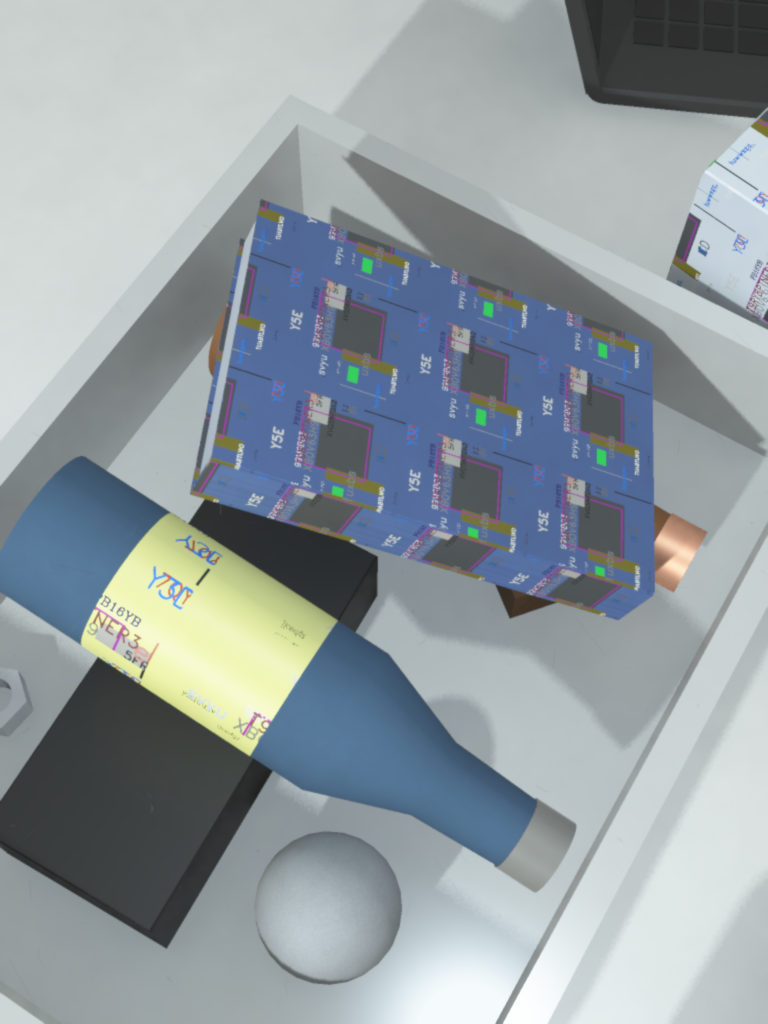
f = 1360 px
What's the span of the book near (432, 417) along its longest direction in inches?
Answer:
Around 7.3 inches.
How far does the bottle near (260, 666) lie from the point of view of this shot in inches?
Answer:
Around 19.0 inches.
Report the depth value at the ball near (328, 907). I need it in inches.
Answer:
Around 19.6 inches.
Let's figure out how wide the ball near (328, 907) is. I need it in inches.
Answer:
Around 2.2 inches.
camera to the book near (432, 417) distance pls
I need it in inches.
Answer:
Around 20.8 inches.
